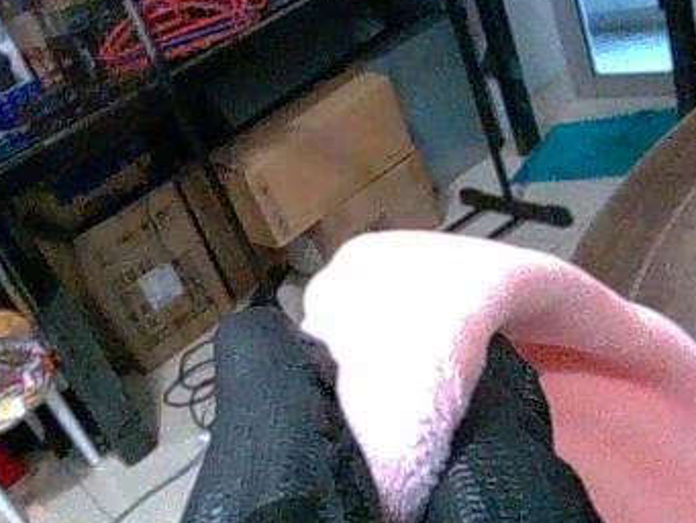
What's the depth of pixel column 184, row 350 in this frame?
Its depth is about 193.5 cm.
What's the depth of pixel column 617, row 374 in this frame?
Its depth is about 11.8 cm.
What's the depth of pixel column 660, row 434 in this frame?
Its depth is about 12.2 cm.
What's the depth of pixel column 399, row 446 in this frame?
Its depth is about 6.5 cm.
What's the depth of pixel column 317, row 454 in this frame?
Its depth is about 6.3 cm.
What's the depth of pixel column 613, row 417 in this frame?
Its depth is about 11.9 cm.
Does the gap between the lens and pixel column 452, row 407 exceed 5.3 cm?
Yes.
